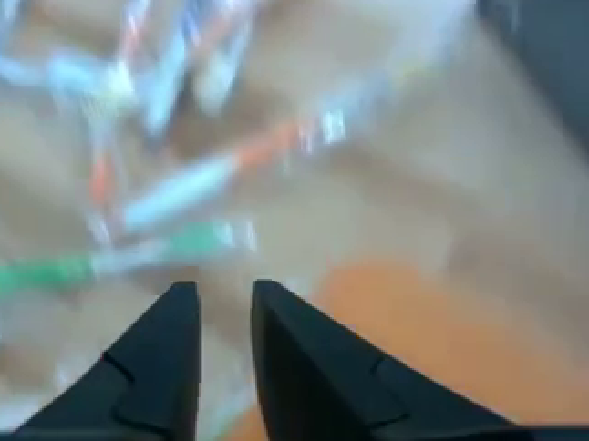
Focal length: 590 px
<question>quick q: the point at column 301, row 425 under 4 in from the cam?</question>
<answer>Yes</answer>
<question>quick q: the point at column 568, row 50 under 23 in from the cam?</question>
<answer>Yes</answer>
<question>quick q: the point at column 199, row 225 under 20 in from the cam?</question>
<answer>Yes</answer>
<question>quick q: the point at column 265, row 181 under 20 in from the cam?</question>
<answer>Yes</answer>
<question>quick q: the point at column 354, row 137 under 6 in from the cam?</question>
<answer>No</answer>
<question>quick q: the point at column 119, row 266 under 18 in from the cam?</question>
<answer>Yes</answer>
